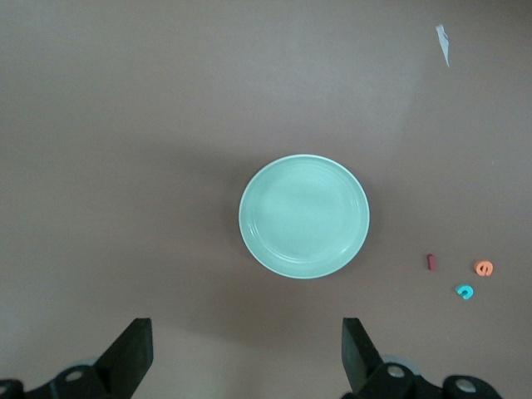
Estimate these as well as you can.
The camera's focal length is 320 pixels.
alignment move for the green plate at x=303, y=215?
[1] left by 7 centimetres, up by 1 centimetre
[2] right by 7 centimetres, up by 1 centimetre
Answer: 2
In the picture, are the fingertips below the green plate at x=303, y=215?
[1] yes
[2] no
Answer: 1
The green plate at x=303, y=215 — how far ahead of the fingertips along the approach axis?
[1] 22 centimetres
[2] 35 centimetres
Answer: 2
